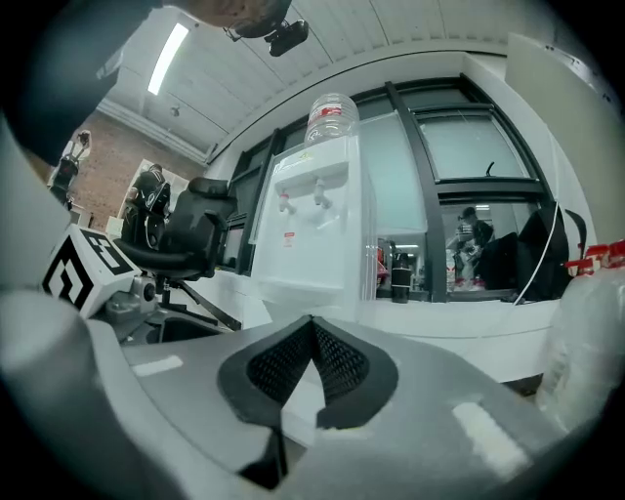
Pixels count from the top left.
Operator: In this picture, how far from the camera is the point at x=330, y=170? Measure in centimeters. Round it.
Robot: 34
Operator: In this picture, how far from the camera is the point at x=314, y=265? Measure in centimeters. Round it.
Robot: 32
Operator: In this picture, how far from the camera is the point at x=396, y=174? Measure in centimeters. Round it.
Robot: 91
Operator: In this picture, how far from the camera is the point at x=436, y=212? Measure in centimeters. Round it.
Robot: 67
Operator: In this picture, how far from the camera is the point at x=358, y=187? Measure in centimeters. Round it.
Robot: 29
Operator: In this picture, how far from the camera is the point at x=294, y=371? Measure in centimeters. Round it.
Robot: 8
